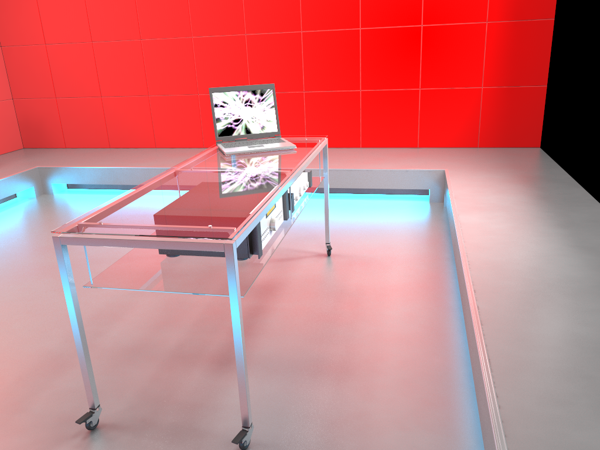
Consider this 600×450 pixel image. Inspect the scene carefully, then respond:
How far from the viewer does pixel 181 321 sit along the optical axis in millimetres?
2357

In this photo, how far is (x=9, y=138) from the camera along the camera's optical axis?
520cm

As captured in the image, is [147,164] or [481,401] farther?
[147,164]

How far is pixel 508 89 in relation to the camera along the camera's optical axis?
13.9ft

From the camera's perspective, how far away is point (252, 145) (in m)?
2.51

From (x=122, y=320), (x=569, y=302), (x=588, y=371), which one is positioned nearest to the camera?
(x=588, y=371)

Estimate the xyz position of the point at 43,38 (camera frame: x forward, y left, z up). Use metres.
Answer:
(4.94, 2.44, 1.77)

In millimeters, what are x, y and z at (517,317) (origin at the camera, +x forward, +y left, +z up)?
(1777, -742, -318)

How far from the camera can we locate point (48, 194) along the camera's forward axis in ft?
15.0

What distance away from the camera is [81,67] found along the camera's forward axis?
16.3 ft

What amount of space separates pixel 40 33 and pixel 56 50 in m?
0.21

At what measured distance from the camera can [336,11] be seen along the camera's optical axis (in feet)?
14.1

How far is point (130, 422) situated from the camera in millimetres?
1735

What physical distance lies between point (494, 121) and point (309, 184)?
8.14 feet

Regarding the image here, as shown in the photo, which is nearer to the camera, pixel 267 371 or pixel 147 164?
pixel 267 371

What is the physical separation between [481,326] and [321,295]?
0.95m

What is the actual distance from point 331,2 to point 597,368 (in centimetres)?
364

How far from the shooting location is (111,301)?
2575 millimetres

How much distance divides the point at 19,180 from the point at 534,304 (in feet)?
13.2

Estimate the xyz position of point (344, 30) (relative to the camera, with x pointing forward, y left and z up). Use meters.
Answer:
(4.35, -0.37, 1.62)

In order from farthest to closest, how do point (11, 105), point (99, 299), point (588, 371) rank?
point (11, 105) → point (99, 299) → point (588, 371)

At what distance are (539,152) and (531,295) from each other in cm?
264

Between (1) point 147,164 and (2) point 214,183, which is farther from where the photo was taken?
(1) point 147,164
